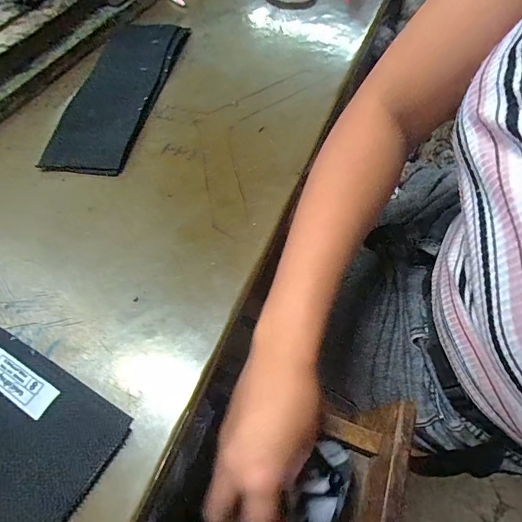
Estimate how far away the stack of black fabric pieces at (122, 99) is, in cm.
40.7
